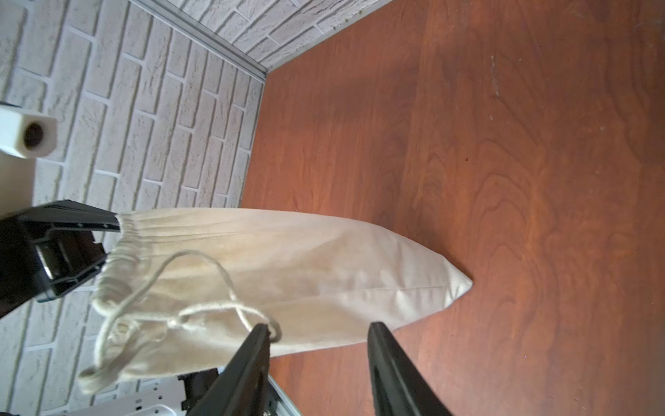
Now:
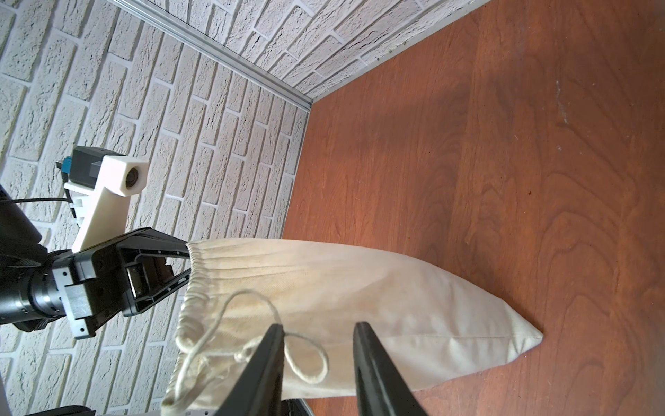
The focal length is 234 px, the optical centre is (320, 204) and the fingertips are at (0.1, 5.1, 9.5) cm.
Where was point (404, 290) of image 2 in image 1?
[356, 249]
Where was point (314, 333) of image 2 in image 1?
[266, 291]
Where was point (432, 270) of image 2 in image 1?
[382, 231]
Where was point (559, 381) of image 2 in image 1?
[483, 318]
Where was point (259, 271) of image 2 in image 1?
[204, 236]
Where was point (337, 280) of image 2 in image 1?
[290, 241]
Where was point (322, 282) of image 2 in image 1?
[274, 243]
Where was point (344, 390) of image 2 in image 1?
[299, 346]
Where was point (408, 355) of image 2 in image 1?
[360, 308]
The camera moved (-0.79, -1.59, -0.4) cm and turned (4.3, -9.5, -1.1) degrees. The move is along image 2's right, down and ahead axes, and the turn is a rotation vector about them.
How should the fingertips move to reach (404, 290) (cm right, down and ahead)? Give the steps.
Match in image 1: (356, 249)
Lens distortion: small
With the camera's turn undone = (356, 249) rotated by (-4.3, 9.5, 1.1) degrees = (397, 271)
Parallax in y = 271 - 290 = -19 px
Pixels from centre = 271 - 204 = 67 px
Depth = (focal length * move down - pixels from centre * move ahead) / parallax = (234 * (-1.59) - 67 * (-0.4)) / (-19) = (-372.06 - (-26.8)) / (-19) = -345.26 / (-19) = 18.2 cm
Right of the camera ≈ 6.5 cm
Down from the camera ≈ 6.3 cm
From the fingertips = (right, down, depth) - fingertips = (6.5, 6.3, 18.2) - (0.1, 5.1, 9.5) = (6.4, 1.2, 8.7) cm
Would the fingertips close on that exact spot? no
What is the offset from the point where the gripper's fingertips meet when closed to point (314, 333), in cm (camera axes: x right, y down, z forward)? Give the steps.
Match in image 1: (266, 291)
Lens distortion: small, but non-square pixels can throw off triangulation
Depth by eye ≈ 13.2 cm
Right of the camera ≈ -0.3 cm
Down from the camera ≈ 6.8 cm
From the fingertips = (right, down, depth) - fingertips = (-0.3, 6.8, 13.2) - (0.1, 5.1, 9.5) = (-0.4, 1.7, 3.7) cm
Would the fingertips close on that exact spot? no
